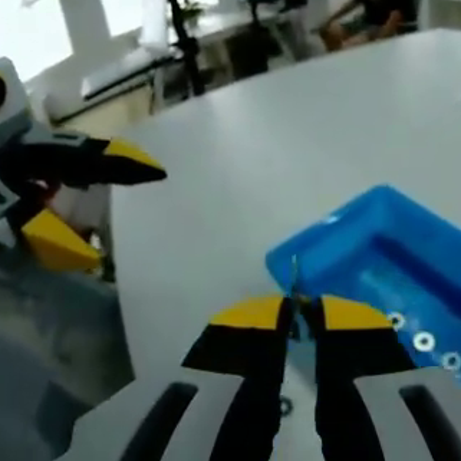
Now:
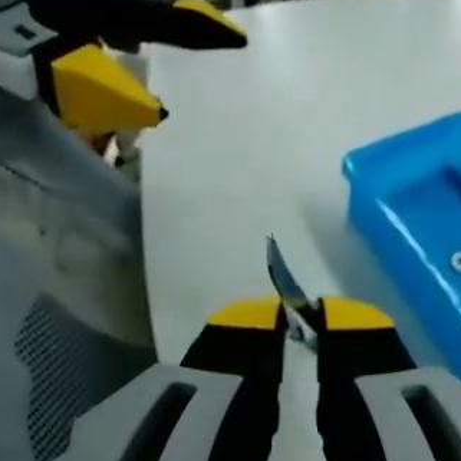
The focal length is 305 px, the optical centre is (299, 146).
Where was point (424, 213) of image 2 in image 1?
[356, 283]
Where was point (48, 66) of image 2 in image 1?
[19, 230]
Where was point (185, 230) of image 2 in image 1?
[158, 326]
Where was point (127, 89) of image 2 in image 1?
[77, 247]
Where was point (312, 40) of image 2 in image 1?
[252, 127]
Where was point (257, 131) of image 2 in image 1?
[207, 230]
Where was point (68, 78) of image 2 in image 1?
[35, 239]
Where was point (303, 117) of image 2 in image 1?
[246, 210]
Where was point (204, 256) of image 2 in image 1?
[176, 345]
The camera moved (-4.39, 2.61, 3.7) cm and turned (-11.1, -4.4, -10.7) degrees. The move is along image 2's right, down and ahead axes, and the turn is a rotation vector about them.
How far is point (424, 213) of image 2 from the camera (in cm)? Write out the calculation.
Same point in image 1: (356, 283)
Lens distortion: too large to triangulate
Estimated depth ≈ 20.7 cm
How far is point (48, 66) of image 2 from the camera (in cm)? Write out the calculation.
Same point in image 1: (19, 230)
Lens distortion: too large to triangulate
Estimated depth ≈ 8.1 cm
